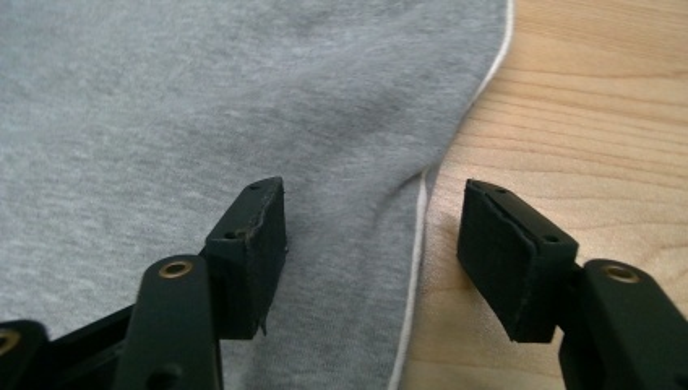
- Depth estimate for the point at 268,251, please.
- Estimated at 7.7 centimetres.
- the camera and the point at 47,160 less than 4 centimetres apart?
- no
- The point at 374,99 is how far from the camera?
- About 10.8 centimetres from the camera.
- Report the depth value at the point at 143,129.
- Somewhere near 9.9 centimetres.
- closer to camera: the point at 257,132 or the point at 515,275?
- The point at 515,275.
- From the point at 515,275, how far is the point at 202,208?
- Close to 7.7 centimetres.
